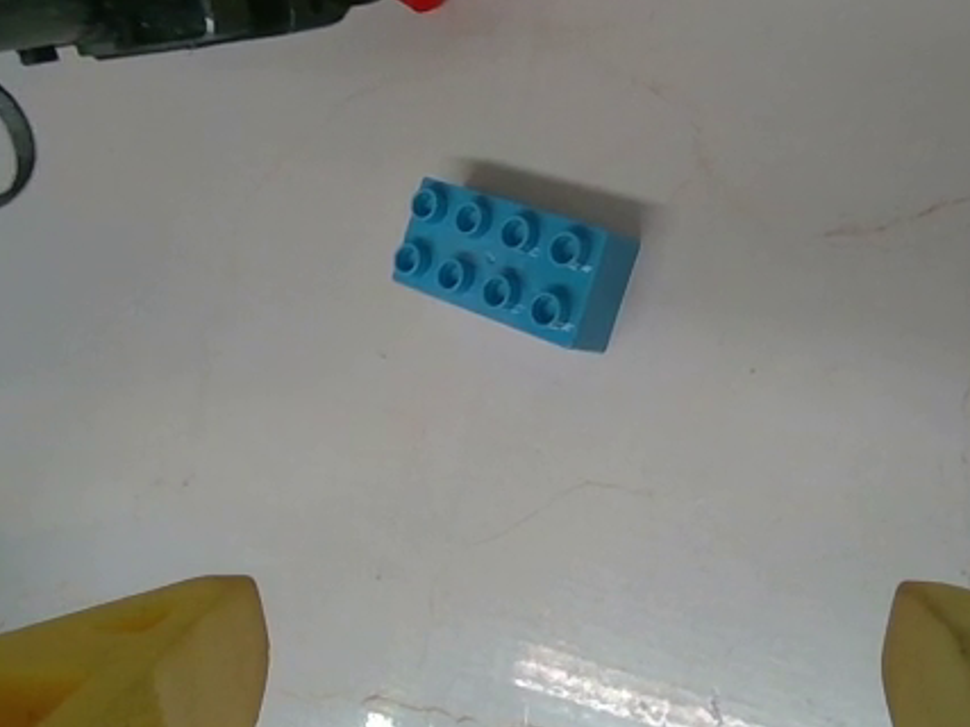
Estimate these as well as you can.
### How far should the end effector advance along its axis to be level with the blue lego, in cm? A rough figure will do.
15 centimeters.

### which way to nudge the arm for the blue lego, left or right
Left.

